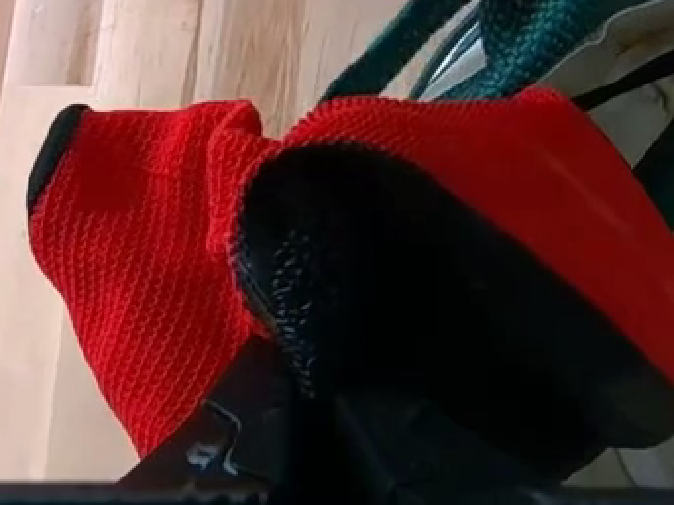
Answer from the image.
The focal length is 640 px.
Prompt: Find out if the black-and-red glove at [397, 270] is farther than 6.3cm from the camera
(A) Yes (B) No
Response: A

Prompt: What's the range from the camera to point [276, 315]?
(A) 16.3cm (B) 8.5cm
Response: B

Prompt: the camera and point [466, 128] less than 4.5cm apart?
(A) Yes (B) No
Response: B

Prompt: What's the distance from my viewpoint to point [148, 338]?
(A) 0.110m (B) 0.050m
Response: A

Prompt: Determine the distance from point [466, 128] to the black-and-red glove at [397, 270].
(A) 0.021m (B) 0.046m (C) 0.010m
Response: A

